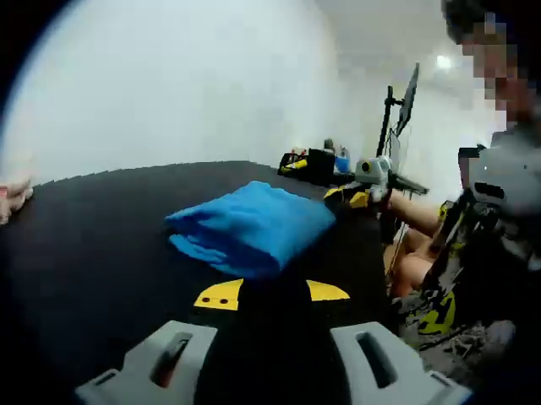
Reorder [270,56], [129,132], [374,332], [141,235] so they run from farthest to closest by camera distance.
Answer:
[270,56], [129,132], [141,235], [374,332]

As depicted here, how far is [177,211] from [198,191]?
0.314ft

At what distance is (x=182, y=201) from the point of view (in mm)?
278

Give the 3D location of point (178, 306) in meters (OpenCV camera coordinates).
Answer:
(-0.069, 0.074, 0.100)

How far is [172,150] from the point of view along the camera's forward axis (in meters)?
0.554

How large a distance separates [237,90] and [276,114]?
37.3 cm

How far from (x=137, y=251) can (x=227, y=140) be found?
28.40 inches

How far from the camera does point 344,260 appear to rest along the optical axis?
183 mm

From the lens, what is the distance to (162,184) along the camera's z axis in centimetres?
35.5

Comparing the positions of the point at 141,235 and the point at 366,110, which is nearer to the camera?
the point at 141,235

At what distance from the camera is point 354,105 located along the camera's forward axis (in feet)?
6.530

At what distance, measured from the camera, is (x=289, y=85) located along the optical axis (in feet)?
3.361

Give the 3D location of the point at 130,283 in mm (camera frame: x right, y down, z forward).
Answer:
(-122, 67, 104)

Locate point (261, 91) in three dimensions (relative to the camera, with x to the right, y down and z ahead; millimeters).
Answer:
(-71, -612, 837)

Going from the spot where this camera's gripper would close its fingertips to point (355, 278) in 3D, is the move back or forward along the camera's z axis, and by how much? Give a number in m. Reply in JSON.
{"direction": "forward", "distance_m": 0.032}

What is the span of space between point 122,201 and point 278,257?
30.6cm

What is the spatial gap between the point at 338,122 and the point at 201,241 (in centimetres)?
248.3

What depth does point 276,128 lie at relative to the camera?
1.063m

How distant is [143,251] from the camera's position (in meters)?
0.144

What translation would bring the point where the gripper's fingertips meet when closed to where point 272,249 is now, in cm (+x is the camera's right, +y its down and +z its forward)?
(0.1, -1.3, 1.8)

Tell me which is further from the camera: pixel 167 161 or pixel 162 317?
pixel 167 161

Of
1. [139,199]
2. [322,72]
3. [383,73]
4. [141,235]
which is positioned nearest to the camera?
[141,235]

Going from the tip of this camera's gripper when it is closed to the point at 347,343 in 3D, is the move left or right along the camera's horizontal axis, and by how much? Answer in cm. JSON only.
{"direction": "right", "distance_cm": 2.8}

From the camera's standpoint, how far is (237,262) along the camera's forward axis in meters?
0.147

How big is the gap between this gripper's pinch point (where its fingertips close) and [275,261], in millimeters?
12

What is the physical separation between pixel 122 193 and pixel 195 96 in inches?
18.62

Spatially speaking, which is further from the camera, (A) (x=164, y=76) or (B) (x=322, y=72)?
(B) (x=322, y=72)
